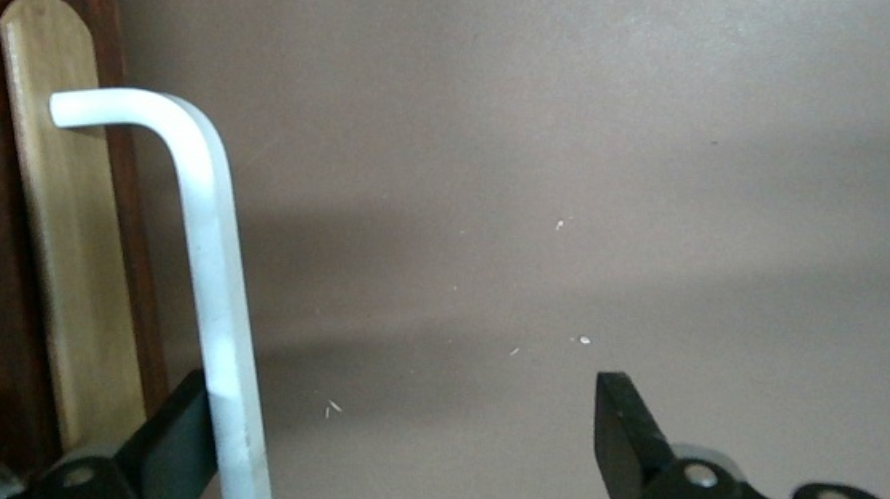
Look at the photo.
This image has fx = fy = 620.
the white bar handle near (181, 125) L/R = Left
